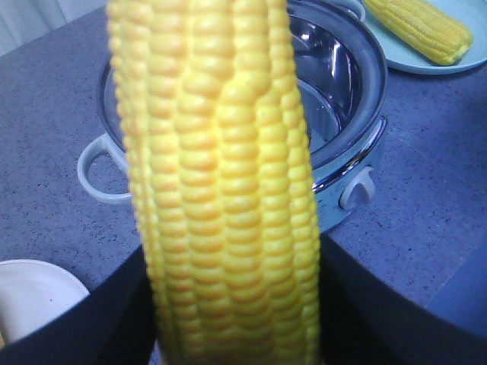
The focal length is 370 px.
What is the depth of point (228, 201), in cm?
8.1
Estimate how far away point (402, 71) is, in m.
0.468
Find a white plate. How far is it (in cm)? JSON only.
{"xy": [393, 47], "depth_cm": 49.8}
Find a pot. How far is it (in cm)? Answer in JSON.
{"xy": [338, 56], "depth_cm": 34.0}
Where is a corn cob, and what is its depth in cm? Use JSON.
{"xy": [210, 108], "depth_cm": 7.9}
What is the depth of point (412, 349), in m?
0.061
